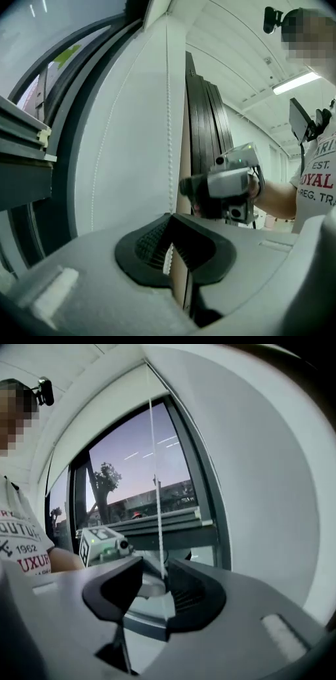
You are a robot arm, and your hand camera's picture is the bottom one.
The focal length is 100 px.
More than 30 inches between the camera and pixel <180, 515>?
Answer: Nope.
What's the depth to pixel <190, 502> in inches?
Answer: 13.3 inches.
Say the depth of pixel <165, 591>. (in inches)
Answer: 4.3 inches.
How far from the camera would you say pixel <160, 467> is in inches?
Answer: 15.4 inches.
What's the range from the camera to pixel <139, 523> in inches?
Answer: 14.8 inches.
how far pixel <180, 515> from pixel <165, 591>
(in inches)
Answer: 9.6 inches.
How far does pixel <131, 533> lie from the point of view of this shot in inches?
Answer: 14.9 inches.
